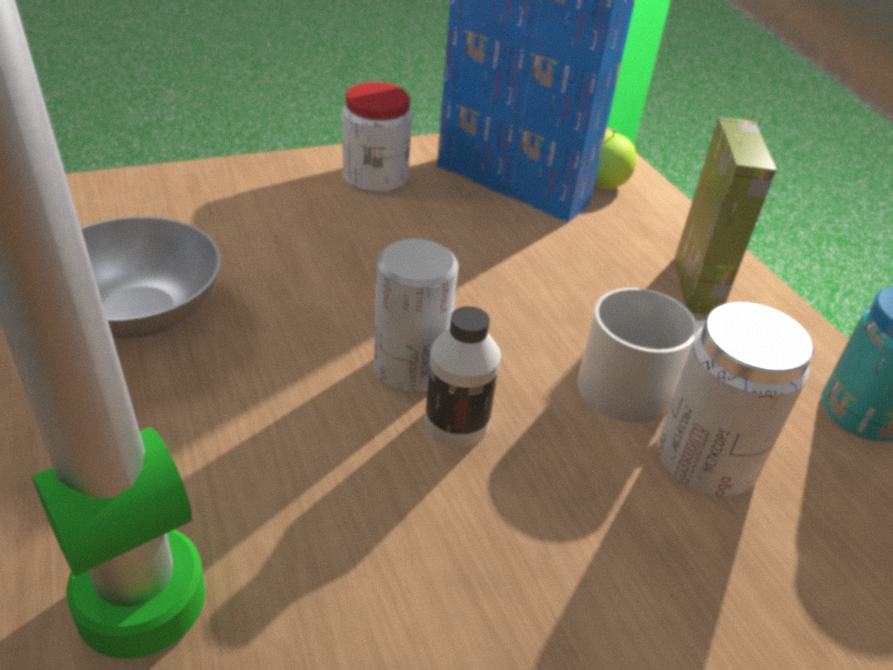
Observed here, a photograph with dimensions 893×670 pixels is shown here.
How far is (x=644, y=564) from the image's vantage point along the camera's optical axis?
1.987 ft

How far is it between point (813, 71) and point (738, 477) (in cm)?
363.2

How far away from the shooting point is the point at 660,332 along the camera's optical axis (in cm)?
74.7

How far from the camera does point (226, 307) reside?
79.2cm

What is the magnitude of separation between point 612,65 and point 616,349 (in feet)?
1.150

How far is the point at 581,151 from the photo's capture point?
903 mm

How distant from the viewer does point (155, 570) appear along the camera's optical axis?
502 millimetres

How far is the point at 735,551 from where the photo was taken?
621 millimetres

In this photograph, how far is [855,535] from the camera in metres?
0.643

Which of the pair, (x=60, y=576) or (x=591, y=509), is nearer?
(x=60, y=576)

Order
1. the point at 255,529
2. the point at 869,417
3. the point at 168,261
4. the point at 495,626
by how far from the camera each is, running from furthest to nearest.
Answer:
1. the point at 168,261
2. the point at 869,417
3. the point at 255,529
4. the point at 495,626

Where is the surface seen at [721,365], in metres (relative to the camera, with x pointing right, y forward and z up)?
(0.197, 0.590, -0.022)

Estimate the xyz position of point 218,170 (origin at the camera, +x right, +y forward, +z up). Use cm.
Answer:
(-27.3, 98.8, 19.7)

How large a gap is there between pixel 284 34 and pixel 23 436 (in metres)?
3.211

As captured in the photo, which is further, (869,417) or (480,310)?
(869,417)

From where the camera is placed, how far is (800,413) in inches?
29.29

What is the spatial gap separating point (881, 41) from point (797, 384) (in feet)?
1.590

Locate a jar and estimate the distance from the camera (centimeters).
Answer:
(733, 398), 59.2 centimeters

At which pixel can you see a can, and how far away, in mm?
[411, 310], 660 mm
